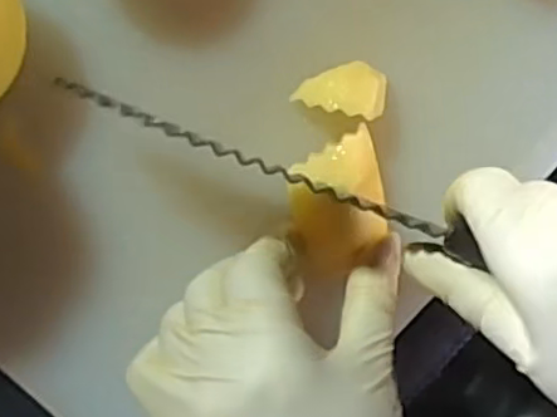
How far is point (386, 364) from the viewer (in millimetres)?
284

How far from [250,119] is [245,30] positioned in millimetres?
36

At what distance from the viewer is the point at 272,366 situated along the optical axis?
10.35 inches

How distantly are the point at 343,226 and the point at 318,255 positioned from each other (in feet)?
0.056

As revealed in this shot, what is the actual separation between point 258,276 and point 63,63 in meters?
0.122

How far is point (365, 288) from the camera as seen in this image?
0.298 m

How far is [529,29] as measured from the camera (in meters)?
0.312

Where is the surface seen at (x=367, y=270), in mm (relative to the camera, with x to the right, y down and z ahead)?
(34, 23, 300)

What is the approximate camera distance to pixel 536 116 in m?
0.318

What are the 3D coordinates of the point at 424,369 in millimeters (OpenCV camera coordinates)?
(64, 70, 350)

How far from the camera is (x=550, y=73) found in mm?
315

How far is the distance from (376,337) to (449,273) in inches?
1.74

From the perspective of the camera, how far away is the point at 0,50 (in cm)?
30.0

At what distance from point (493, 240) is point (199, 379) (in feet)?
0.361

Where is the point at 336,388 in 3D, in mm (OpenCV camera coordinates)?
(20, 59, 269)

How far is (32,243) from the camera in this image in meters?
0.347

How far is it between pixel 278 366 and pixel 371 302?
49 millimetres

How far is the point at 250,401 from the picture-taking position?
0.854 feet
